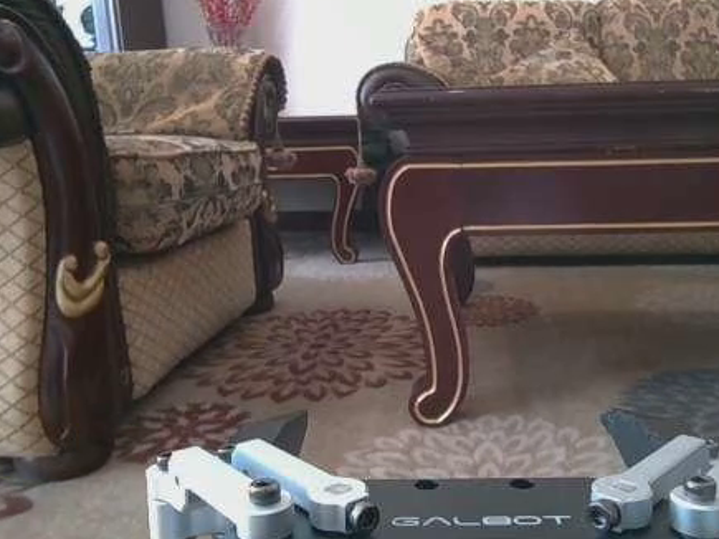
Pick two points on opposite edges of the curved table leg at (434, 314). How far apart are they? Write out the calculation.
Physical span ≈ 38.6 cm
Opposite edges: (415, 172), (449, 418)
Span in the image = √((449 - 415)² + (418 - 172)²) = 248 px
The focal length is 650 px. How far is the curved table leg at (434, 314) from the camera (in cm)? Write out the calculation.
Distance = focal length · physical span / span in the image = 650 · 38.6 / 248 = 101.2 cm
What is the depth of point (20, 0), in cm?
74.6
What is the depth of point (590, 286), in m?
1.886
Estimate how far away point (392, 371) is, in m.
1.268
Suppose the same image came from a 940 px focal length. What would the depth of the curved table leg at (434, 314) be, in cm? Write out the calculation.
Distance = focal length · physical span / span in the image = 940 · 38.6 / 248 = 146.3 cm
